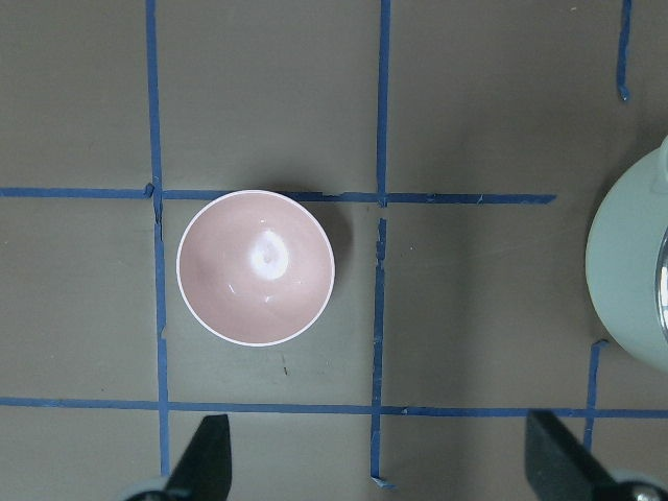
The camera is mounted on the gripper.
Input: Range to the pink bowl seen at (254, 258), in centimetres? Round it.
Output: 52
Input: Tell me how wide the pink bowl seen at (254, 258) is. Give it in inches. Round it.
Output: 6
